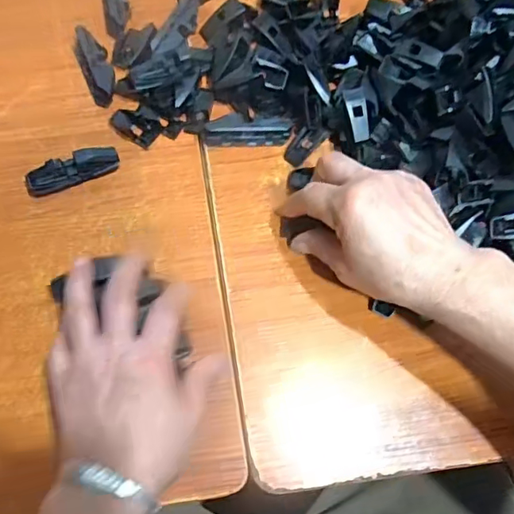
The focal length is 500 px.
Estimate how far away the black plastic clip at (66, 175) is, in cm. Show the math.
Edges: (26, 186), (118, 153)
Real size ~ 7.8 cm
Size in pixels = sqrt((118 - 26)**2 + (186 - 153)**2) = 98 px
Depth = focal length * real size / size in pixels = 500 * 7.8 / 98 = 39.8 cm
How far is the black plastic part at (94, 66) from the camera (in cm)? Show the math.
Edges: (78, 25), (110, 104)
Real size ~ 7.2 cm
Size in pixels = sqrt((110 - 78)**2 + (104 - 25)**2) = 85 px
Depth = focal length * real size / size in pixels = 500 * 7.2 / 85 = 42.4 cm
